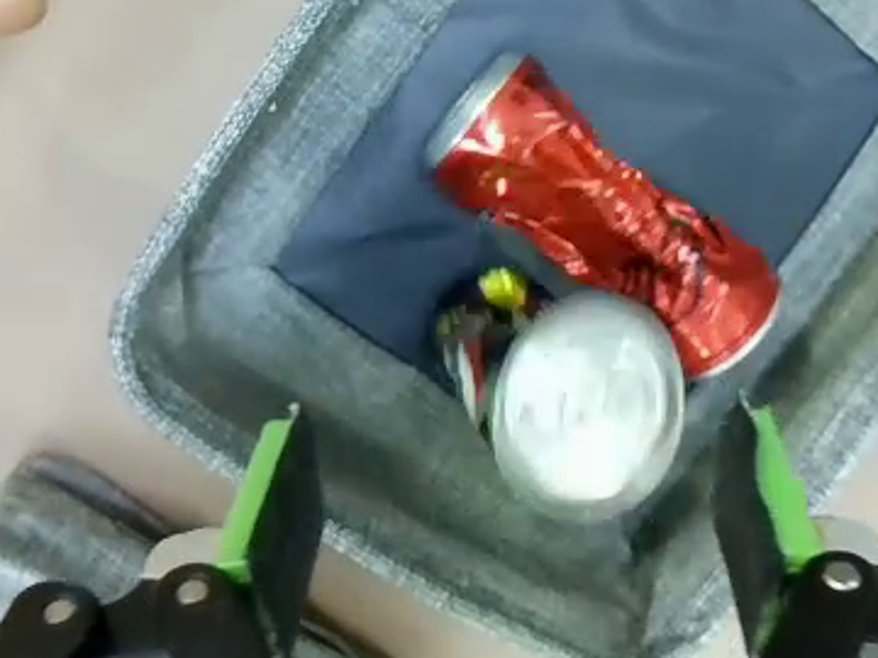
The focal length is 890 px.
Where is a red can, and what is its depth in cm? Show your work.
Position in the image: (603, 218)
Edges: (467, 109), (751, 347)
Size in the image = √((751 − 467)² + (347 − 109)²) = 371 px
Physical size ≈ 12.4 cm
Distance = focal length × physical size ÷ size in the image = 890 × 12.4 ÷ 371 = 29.7 cm
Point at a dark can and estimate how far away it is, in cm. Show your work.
Position in the image: (567, 393)
Edges: (483, 432), (665, 332)
Size in the image = √((665 − 483)² + (432 − 332)²) = 208 px
Physical size ≈ 5.3 cm
Distance = focal length × physical size ÷ size in the image = 890 × 5.3 ÷ 208 = 22.7 cm
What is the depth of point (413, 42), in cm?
31.1
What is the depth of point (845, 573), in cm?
9.7
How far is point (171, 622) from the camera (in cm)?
9.2
